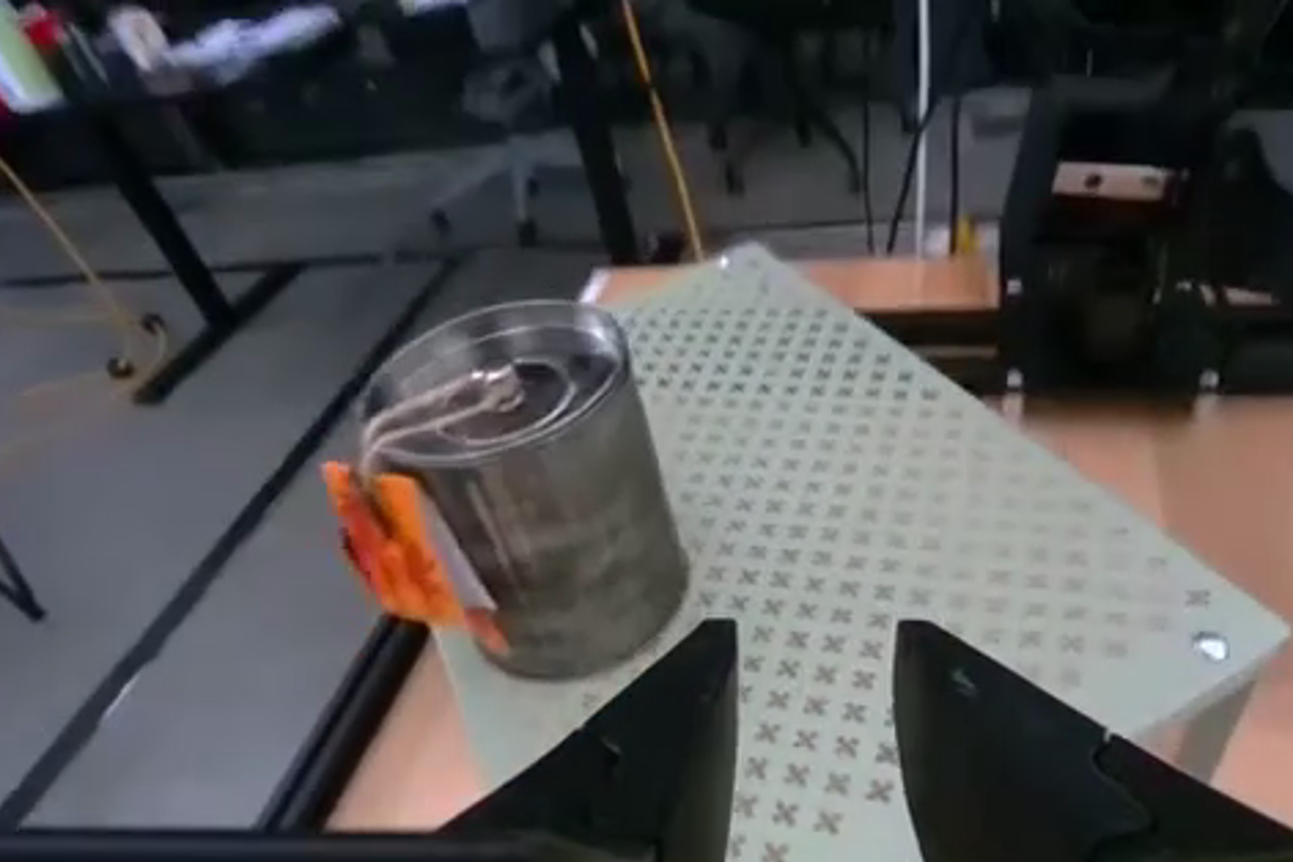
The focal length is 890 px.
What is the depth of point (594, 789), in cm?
6.4
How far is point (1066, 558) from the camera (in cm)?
27.8
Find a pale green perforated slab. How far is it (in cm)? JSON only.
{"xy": [945, 522], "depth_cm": 29.8}
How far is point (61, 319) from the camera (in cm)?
300.2
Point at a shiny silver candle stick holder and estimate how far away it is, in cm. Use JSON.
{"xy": [531, 495], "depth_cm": 22.9}
